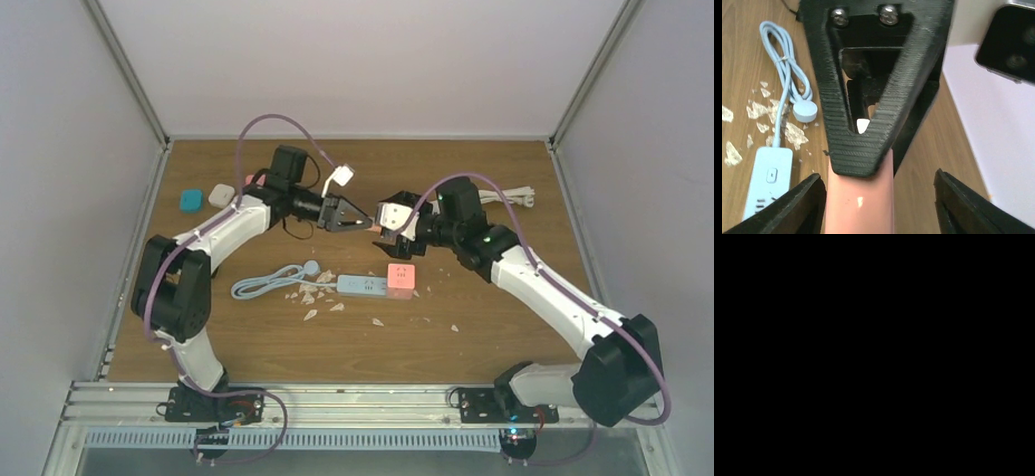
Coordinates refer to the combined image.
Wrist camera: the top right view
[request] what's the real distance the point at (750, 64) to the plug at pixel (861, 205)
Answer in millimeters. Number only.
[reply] 347
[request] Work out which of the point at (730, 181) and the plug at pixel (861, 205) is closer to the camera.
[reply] plug at pixel (861, 205)
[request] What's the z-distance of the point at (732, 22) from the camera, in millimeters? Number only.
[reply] 338
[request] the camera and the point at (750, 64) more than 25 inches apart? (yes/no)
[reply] No
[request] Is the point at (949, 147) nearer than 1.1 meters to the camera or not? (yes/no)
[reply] Yes
